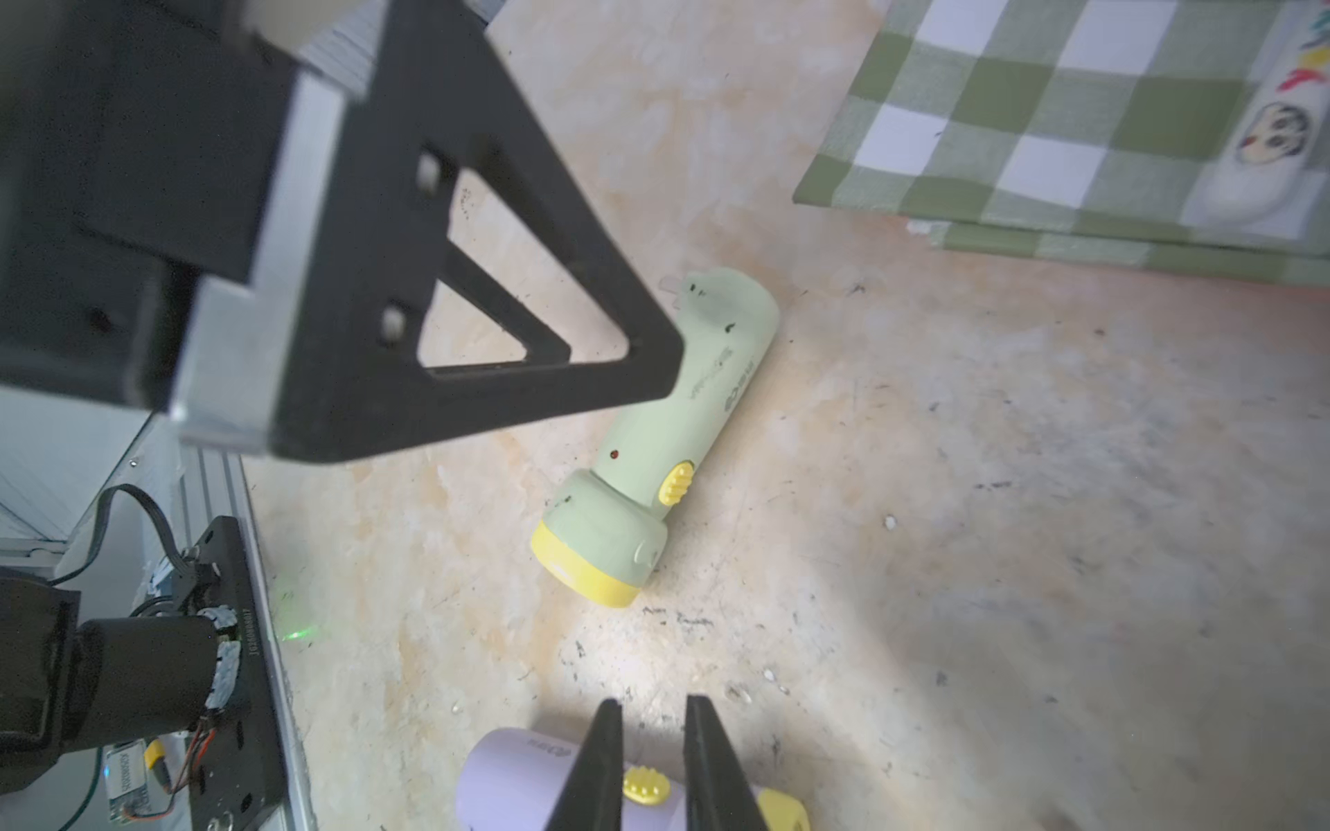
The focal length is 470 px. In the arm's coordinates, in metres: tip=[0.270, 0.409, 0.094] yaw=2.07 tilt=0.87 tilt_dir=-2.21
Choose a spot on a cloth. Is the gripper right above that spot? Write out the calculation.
Cloth: at (1036, 122)
Going straight down, the gripper lands at: (760, 665)
Error right in the picture ≈ 0.105 m
Error up in the picture ≈ 0.158 m
Picture right, in the arm's axes = (cos(yaw), sin(yaw)) = (cos(2.07), sin(2.07)) = (-0.479, 0.878)
Picture up, in the arm's axes = (-sin(yaw), cos(yaw)) = (-0.878, -0.479)
Move = error right × picture right + error up × picture up = 0.105 × (-0.479, 0.878) + 0.158 × (-0.878, -0.479) = (-0.189, 0.017) m
New position = tip + move = (0.270, 0.409) + (-0.189, 0.017) = (0.081, 0.426) m
Length of the move = √((-0.189)² + 0.017²) = 0.190 m
Lined up (within 0.02 m)? 0.190 ≥ 0.02, so no
